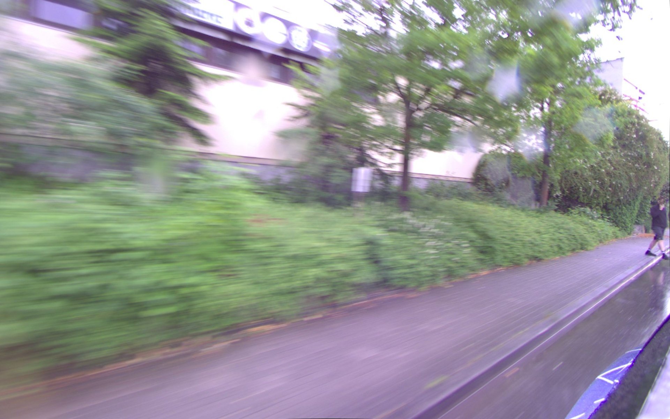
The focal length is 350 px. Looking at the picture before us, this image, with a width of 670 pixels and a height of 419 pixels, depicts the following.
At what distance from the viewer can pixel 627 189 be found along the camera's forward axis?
17666 millimetres

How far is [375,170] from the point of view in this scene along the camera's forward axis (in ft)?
36.6

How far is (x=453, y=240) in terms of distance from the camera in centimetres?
676

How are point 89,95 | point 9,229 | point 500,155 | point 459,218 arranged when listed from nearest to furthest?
point 9,229, point 89,95, point 459,218, point 500,155

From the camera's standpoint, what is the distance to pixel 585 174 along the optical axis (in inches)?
682

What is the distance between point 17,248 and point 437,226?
6020 mm

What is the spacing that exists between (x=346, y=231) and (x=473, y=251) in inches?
120

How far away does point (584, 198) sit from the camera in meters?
18.0

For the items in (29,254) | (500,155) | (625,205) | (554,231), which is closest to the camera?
(29,254)

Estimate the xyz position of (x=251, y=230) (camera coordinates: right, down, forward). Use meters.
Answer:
(-1.00, 0.31, 4.36)

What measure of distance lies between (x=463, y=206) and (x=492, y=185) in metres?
6.32

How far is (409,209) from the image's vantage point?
843 centimetres

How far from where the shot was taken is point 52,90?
4.49 meters

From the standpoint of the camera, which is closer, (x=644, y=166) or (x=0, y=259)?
(x=0, y=259)

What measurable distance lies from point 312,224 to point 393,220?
2.00m

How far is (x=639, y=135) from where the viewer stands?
1876cm

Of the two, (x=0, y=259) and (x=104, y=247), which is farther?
(x=104, y=247)

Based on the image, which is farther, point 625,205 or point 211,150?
point 625,205

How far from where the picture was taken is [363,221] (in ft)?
18.2

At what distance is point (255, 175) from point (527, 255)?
731 centimetres

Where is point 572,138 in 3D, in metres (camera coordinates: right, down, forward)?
(8.45, -2.25, 12.10)

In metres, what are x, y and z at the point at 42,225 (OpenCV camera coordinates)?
(-2.22, 0.14, 2.67)

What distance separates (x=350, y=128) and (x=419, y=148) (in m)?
1.53
